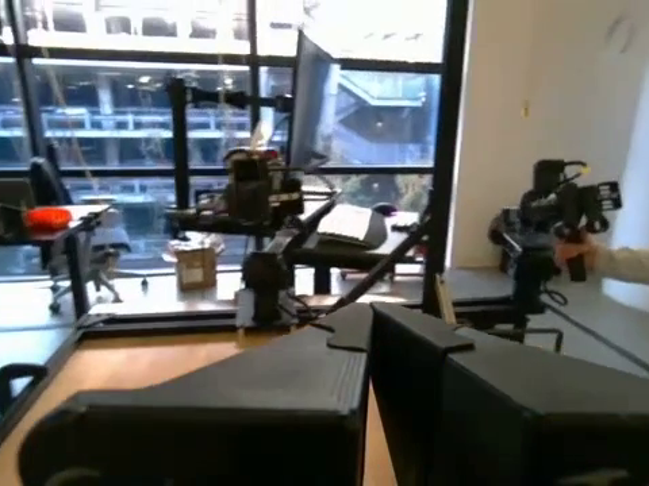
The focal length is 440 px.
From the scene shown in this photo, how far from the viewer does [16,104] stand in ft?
8.47

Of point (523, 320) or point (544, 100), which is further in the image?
point (544, 100)

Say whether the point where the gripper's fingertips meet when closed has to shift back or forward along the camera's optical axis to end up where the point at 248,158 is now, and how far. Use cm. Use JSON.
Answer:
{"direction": "forward", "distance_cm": 64.8}

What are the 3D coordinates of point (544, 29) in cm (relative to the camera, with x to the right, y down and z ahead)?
(118.0, -115.1, 232.8)

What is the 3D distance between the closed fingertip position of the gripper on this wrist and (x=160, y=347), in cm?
81.6

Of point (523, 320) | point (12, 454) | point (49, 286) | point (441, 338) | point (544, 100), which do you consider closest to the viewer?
point (441, 338)

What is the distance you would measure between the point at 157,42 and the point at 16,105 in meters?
0.91

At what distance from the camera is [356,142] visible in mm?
2833

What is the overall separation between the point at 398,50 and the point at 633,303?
2072 millimetres

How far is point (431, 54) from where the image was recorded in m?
2.75

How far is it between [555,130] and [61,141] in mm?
2940

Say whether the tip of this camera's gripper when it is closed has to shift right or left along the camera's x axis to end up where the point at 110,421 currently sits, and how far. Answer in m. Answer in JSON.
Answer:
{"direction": "left", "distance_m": 0.029}

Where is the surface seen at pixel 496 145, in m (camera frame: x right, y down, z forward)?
(0.968, -0.550, 2.446)

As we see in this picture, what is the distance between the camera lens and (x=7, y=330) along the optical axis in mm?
2484

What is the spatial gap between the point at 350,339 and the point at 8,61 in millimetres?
3234

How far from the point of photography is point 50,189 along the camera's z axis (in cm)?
251.2

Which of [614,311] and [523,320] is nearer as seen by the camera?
[523,320]

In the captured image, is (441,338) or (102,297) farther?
(102,297)

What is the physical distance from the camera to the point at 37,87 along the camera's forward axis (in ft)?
8.57

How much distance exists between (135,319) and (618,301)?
2.75 meters

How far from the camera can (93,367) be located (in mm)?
764

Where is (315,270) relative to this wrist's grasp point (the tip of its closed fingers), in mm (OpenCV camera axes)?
(-35, 55, 1084)

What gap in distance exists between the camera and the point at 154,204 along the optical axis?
285.3cm

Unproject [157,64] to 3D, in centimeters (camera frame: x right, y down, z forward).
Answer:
(-101.0, -108.3, 265.5)

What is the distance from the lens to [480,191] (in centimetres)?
250.3

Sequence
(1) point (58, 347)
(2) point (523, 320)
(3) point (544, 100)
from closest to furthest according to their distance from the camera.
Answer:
(1) point (58, 347), (2) point (523, 320), (3) point (544, 100)

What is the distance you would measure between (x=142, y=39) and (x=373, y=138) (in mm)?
1514
